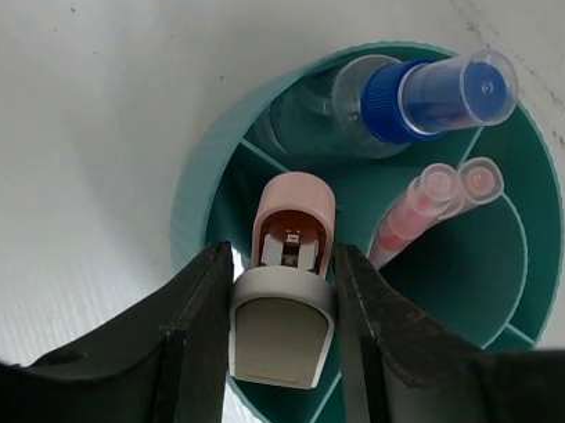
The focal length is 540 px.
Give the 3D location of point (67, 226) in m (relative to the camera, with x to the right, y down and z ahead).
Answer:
(-0.094, 0.006, 0.240)

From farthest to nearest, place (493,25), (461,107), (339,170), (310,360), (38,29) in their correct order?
(493,25) > (38,29) > (339,170) > (310,360) > (461,107)

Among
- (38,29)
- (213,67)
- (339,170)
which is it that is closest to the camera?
(339,170)

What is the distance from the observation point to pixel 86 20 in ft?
0.77

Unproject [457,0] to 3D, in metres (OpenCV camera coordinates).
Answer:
(0.099, -0.119, 0.297)

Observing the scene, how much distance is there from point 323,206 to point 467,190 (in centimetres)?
4.0

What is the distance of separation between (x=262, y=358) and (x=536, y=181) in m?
0.14

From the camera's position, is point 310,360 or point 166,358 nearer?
point 166,358

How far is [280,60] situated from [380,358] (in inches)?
8.52

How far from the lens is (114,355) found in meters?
0.07

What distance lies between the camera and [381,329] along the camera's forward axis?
3.34 inches

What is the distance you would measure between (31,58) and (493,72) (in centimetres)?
19.0

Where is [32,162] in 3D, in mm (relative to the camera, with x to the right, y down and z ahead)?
(-106, -21, 233)

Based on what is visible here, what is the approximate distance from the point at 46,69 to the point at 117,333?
0.593 feet

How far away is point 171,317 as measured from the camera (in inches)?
3.67

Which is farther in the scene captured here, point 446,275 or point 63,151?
point 63,151

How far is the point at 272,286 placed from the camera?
0.13m

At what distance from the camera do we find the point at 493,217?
182 millimetres

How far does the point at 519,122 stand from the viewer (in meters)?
0.21

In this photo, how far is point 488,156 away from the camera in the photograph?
0.23m

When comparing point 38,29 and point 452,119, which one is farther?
point 38,29

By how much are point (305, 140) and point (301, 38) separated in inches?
4.30

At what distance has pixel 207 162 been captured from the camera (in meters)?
0.19
